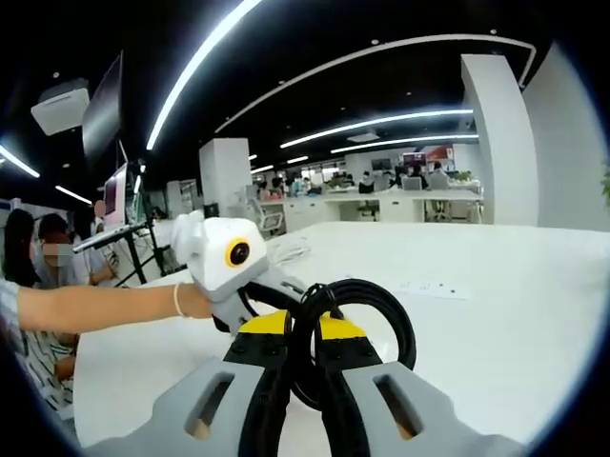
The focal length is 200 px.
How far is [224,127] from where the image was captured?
3897mm

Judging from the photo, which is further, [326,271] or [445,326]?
[326,271]

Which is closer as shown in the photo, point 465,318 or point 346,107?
point 465,318

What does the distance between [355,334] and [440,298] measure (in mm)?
295

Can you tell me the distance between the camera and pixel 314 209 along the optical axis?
112.90 inches

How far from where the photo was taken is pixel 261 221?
10.636 feet

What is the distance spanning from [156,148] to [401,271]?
5.72 meters

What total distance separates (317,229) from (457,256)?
64.7cm

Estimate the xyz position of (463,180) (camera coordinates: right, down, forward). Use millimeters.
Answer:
(3447, -1023, 3245)

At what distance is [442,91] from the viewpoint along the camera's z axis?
2.41 m

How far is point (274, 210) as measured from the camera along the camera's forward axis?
358.6 centimetres

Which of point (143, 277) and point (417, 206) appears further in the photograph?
point (417, 206)

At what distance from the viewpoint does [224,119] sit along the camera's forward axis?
3594 millimetres

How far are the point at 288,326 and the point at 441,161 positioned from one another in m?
5.44

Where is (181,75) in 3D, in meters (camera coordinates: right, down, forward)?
(-1.492, -1.860, 1.576)

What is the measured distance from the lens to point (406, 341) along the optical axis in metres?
0.10

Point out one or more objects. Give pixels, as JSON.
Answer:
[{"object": "black cable", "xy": [389, 307]}]

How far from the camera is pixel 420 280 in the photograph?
35.4cm
